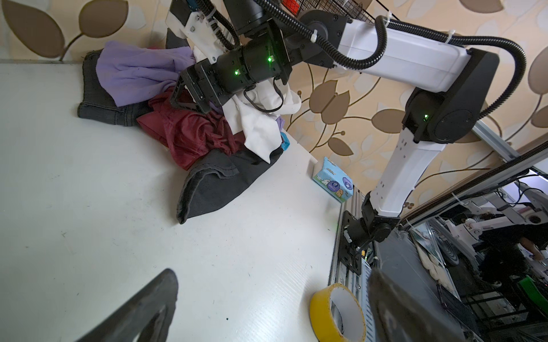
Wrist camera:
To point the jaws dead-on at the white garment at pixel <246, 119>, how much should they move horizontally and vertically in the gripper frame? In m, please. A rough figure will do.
left by 0.05 metres and up by 0.01 metres
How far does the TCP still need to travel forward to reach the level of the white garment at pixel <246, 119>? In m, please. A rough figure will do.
0.31 metres
